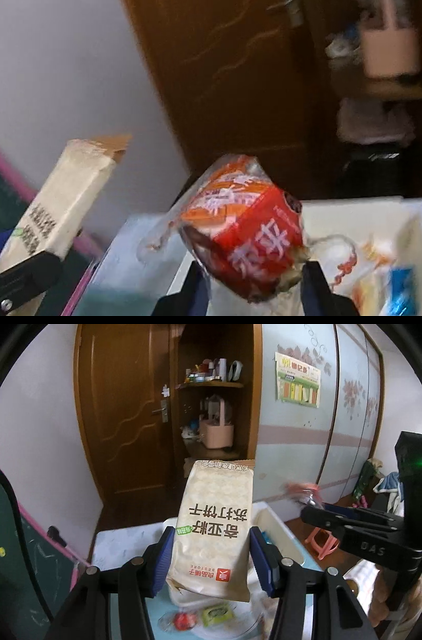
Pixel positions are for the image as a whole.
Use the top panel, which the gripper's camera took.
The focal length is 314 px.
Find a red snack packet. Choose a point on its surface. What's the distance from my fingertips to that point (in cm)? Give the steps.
Where the fingertips would meet: pixel (257, 274), depth ~ 12.9 cm
Red snack packet: pixel (246, 240), depth ~ 9.2 cm
Forward = object depth - fingertip depth = 9.2 - 12.9 = -3.7 cm
Right of the fingertips ~ -0.3 cm
Down from the fingertips ~ -2.1 cm
Straight-line distance = sqrt(forward**2 + right**2 + down**2) = sqrt((-3.7)**2 + (-0.3)**2 + (-2.1)**2) = 4.3 cm
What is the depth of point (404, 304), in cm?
33.2
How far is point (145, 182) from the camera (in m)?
1.463
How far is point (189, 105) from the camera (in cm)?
157.5
